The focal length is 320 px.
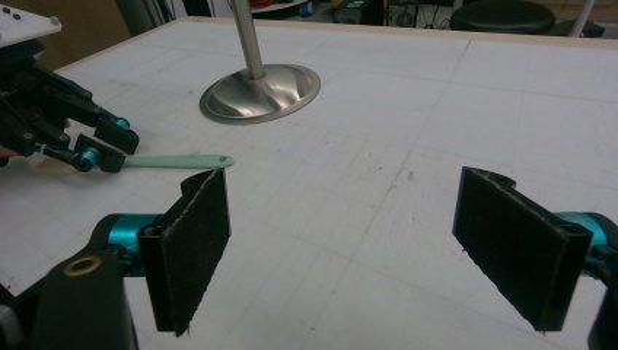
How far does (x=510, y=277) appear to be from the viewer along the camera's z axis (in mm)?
78

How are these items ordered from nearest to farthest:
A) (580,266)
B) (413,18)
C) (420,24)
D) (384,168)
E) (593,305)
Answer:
(580,266)
(593,305)
(384,168)
(413,18)
(420,24)

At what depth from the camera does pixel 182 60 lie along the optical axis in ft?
1.66

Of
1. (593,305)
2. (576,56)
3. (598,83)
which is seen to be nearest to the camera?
(593,305)

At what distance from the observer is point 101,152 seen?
277 millimetres

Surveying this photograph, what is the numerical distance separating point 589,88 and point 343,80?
0.25m

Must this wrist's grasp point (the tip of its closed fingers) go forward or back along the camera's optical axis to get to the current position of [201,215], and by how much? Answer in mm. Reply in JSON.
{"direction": "back", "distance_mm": 31}

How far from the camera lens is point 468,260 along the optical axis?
188 mm

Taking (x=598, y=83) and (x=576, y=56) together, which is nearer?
(x=598, y=83)

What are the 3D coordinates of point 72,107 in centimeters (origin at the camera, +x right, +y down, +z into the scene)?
(-21.7, -6.2, 28.8)

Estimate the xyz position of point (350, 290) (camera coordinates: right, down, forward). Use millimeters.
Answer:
(24, 67, 183)

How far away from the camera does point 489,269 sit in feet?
0.28

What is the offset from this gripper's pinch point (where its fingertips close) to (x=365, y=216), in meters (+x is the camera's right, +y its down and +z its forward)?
(0.031, 0.023, 0.111)

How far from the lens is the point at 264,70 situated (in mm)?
377

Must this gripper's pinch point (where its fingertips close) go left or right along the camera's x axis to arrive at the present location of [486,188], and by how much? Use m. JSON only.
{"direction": "right", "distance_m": 0.039}

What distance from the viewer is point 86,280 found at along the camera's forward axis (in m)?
0.06

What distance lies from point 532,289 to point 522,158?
0.21 m

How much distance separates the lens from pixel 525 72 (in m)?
0.34

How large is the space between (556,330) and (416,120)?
9.97 inches

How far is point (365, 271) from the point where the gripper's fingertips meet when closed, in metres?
0.10

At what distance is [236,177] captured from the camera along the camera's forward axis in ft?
0.89

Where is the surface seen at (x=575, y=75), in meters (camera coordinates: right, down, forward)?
(0.278, -0.104, 0.329)

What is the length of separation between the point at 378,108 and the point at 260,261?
0.661 feet

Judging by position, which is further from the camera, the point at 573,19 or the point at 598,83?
the point at 573,19

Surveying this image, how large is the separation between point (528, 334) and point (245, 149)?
24.5cm

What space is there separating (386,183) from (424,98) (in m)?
0.14
